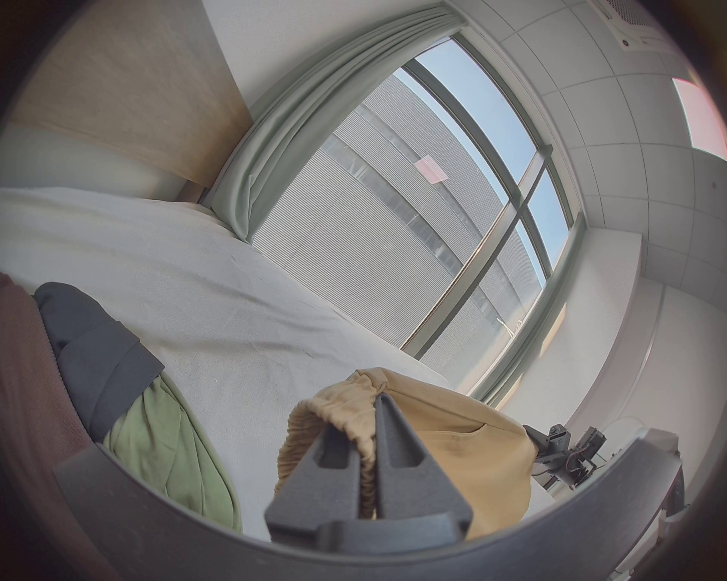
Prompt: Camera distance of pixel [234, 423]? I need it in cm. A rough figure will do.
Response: 17

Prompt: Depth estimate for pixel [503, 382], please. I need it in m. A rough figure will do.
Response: 1.53

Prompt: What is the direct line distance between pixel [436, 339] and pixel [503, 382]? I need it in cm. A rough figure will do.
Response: 99

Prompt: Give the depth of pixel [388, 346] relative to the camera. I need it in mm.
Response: 1119

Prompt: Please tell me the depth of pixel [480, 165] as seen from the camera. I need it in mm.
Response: 1253

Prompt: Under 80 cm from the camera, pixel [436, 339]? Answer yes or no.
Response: no

